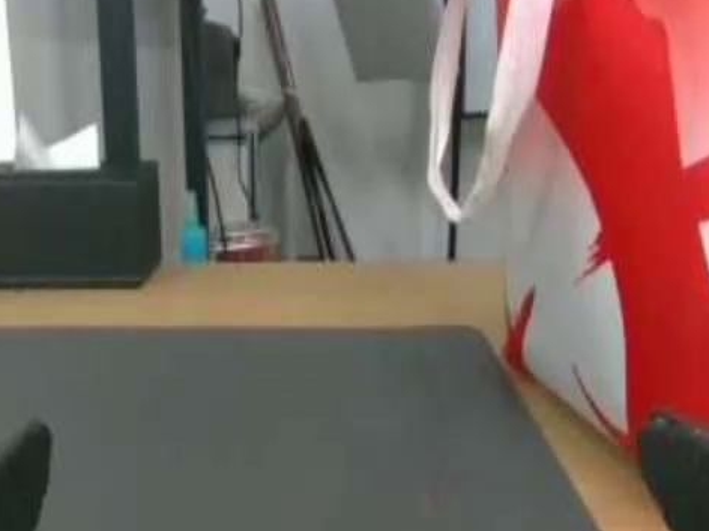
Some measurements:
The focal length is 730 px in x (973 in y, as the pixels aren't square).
* **the spot at pixel [259, 33] depth:** 3345 mm
* **camera-to-spot at pixel [301, 452] distance:** 448 mm
* **distance from camera to the spot at pixel [612, 366]:** 408 mm
* **the spot at pixel [658, 132] depth from viewpoint:** 359 mm
* **lens-to-spot at pixel [93, 194] distance:** 770 mm
* **camera-to-spot at pixel [105, 207] distance:** 774 mm
